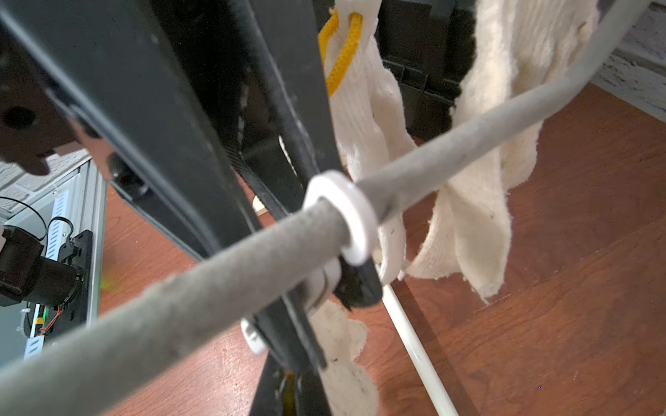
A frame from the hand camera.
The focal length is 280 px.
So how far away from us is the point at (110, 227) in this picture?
The depth is 46.5 cm.

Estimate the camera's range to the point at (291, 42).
Maybe 6.0 cm.

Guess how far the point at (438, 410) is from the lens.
Approximately 24.6 cm.

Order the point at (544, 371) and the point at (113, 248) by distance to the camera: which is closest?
Pretty sure it's the point at (544, 371).

